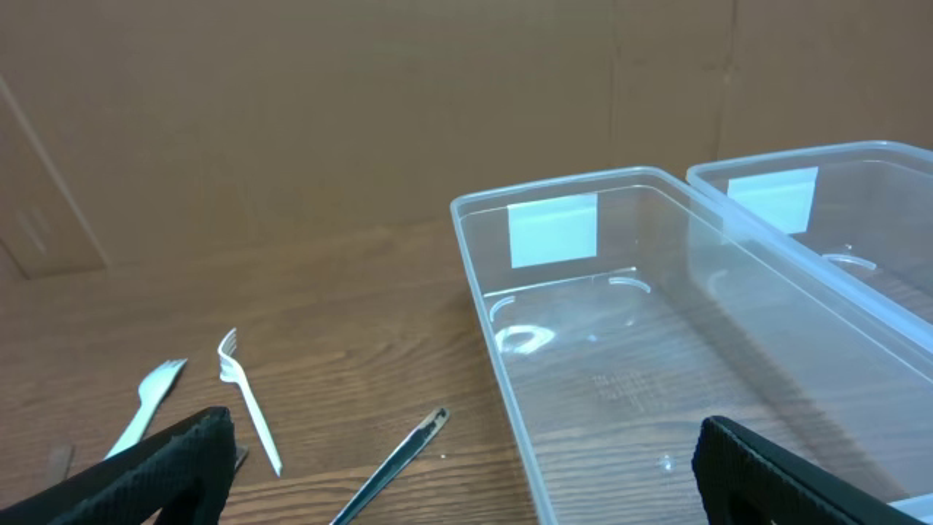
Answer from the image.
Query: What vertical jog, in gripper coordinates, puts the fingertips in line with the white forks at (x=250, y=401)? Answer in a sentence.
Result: For the arm to point straight at the white forks at (x=250, y=401), its up/down shift in the tool frame is 179 mm down.
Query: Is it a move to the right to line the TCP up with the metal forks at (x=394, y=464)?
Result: no
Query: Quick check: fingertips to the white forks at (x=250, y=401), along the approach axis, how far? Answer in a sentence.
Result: Counting only the direction the gripper points, the white forks at (x=250, y=401) is ahead of the jaw tips by 204 mm.
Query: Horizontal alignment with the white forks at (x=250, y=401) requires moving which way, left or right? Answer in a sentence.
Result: For alignment with the white forks at (x=250, y=401), the direction of travel is left.
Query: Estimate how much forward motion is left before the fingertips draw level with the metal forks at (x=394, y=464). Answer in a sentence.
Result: The axial distance from the jaws to the metal forks at (x=394, y=464) is 139 mm.
